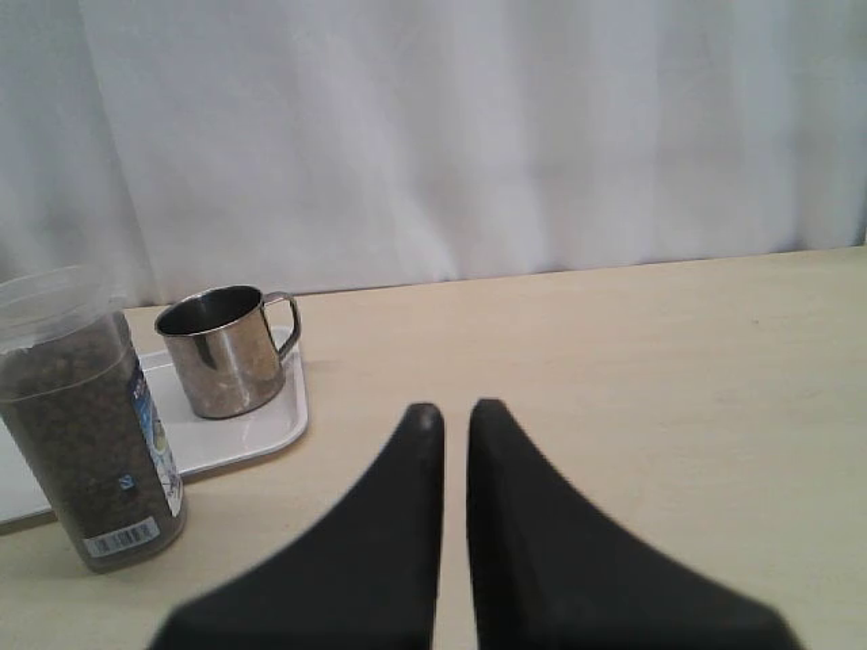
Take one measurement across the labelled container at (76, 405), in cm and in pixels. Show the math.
True span ≈ 18.5 cm
Opposite edges: (31, 276), (130, 562)
Apparent span = √((130 − 31)² + (562 − 276)²) = 303 px
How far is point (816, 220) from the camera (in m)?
0.726
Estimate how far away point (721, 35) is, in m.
0.646
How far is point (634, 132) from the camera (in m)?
0.693
